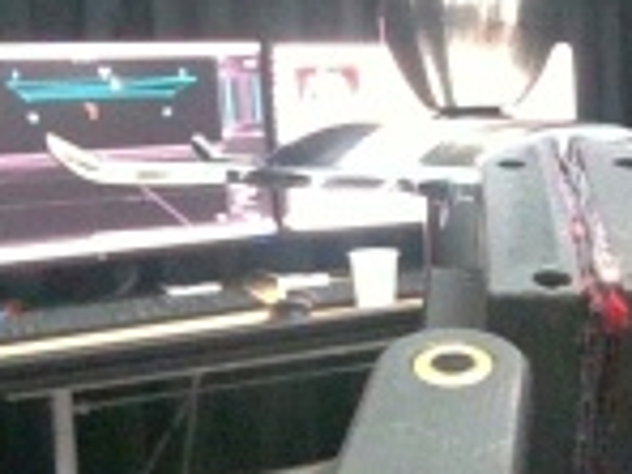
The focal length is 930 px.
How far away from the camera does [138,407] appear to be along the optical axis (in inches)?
78.16

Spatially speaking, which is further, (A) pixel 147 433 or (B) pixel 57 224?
(A) pixel 147 433

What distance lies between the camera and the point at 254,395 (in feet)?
6.81

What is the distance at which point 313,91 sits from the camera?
171.6 centimetres

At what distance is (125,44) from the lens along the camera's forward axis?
161.2cm

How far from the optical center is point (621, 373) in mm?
80

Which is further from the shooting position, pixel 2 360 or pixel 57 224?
pixel 57 224

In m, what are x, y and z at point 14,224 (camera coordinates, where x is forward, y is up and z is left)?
(1.585, 0.023, 0.471)

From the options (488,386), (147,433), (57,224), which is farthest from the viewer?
(147,433)

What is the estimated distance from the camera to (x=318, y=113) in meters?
1.72

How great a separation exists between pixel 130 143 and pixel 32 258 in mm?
242

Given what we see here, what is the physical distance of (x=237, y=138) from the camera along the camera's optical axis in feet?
5.52

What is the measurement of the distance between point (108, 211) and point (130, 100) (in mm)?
189

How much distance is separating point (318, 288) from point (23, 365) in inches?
25.01

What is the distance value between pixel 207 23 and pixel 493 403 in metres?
2.08

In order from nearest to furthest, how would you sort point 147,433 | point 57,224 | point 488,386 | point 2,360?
point 488,386 < point 2,360 < point 57,224 < point 147,433

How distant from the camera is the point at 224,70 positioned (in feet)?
5.47

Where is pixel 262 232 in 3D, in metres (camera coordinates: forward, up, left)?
(1.711, 0.009, 0.089)

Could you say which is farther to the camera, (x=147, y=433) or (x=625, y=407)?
(x=147, y=433)

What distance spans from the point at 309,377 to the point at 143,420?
14.37 inches

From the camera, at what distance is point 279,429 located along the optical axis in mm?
2102

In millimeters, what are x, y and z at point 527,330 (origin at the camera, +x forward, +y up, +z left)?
(81, -8, -19)

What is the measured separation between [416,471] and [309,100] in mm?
1676
